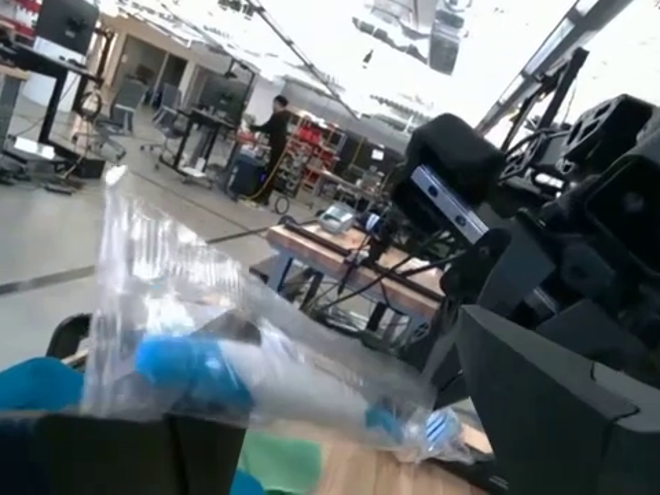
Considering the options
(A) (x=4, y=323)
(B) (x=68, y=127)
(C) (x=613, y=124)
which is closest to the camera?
(C) (x=613, y=124)

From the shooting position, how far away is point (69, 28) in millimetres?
3435

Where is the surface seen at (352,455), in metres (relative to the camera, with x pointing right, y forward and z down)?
(0.030, 0.594, 0.279)

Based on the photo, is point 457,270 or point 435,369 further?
point 457,270

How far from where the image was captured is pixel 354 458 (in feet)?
1.93

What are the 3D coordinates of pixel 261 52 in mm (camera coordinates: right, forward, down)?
(-801, 5195, -2277)

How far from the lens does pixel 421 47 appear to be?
4.92 meters

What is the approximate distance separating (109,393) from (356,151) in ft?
17.77

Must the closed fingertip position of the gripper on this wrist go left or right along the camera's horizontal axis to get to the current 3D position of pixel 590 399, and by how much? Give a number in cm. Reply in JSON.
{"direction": "right", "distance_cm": 3.0}

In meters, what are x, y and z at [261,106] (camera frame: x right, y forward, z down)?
(-0.830, 5.392, -1.709)

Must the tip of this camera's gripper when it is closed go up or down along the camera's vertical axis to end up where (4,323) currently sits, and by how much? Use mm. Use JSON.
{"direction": "down", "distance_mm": 313}

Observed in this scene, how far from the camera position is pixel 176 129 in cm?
548.6

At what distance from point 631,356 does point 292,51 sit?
5511mm

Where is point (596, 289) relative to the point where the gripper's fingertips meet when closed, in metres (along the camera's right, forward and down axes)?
(0.104, 0.077, -0.002)

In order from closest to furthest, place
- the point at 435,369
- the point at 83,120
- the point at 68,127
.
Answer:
the point at 435,369, the point at 68,127, the point at 83,120

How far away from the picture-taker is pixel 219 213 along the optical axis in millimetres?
4924

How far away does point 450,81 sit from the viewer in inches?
195.61

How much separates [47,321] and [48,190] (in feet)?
6.98

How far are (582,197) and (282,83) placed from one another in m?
5.48

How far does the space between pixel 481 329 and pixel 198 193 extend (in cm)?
557.1

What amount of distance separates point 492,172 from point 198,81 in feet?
18.80

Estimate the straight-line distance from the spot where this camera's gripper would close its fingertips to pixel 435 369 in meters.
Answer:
0.08

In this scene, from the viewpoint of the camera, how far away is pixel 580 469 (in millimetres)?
64

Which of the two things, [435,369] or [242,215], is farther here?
[242,215]

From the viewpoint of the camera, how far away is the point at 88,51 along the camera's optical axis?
3632 millimetres

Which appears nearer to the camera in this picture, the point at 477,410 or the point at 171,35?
the point at 477,410

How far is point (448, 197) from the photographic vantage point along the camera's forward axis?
0.22 metres
